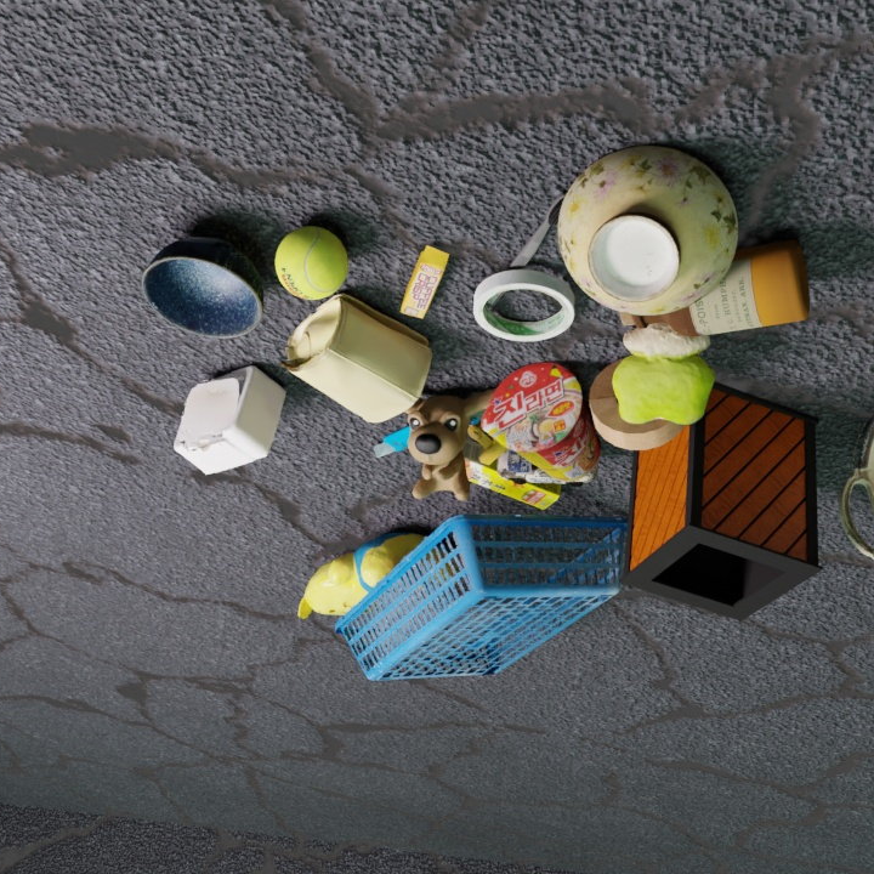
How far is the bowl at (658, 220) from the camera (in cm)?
88.1
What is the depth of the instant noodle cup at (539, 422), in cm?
114.4
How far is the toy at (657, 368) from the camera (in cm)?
101.9
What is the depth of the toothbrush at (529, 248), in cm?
99.0
